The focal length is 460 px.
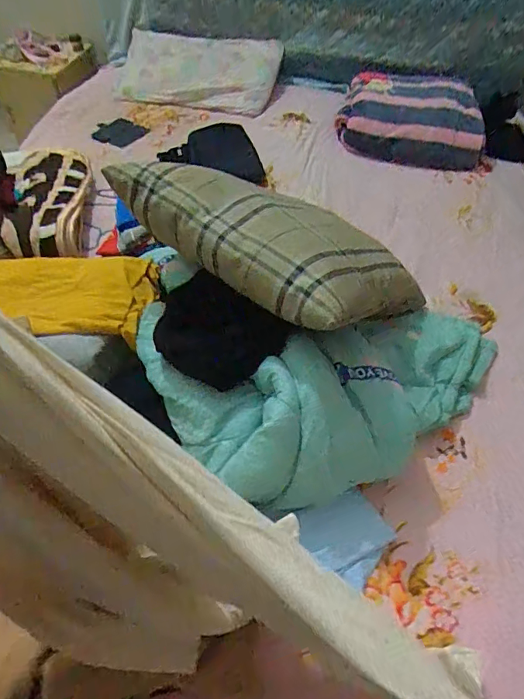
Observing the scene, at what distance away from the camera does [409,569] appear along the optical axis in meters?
0.82

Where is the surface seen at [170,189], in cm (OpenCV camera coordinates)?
(-17.2, -30.0, 86.1)

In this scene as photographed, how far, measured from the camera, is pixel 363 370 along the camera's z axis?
2.806ft

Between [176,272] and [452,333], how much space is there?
67.1 centimetres

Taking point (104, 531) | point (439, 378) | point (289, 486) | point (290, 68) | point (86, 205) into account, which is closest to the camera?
point (104, 531)

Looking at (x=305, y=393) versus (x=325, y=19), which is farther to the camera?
(x=325, y=19)

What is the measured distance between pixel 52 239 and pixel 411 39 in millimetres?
1323

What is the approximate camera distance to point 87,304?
1.02m

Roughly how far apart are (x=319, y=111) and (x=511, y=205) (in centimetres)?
70.2

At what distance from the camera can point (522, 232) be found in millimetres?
1356

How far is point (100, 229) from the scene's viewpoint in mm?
1355

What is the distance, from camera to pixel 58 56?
6.275ft

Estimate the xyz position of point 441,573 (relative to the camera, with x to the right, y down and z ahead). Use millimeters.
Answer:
(319, 398, 817)

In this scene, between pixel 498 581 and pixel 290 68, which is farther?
pixel 290 68

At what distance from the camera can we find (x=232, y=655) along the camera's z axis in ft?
2.33

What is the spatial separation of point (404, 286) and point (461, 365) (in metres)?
0.22

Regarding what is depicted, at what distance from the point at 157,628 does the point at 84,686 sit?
11.5 centimetres

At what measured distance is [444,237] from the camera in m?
1.49

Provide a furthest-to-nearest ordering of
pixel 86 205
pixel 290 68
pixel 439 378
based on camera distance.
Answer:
pixel 290 68, pixel 86 205, pixel 439 378

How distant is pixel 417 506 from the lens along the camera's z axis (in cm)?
88.5

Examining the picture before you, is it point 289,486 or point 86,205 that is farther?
point 86,205

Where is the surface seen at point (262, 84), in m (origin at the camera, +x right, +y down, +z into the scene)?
(0.001, -1.009, 1.751)

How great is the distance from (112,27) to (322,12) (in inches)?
26.92
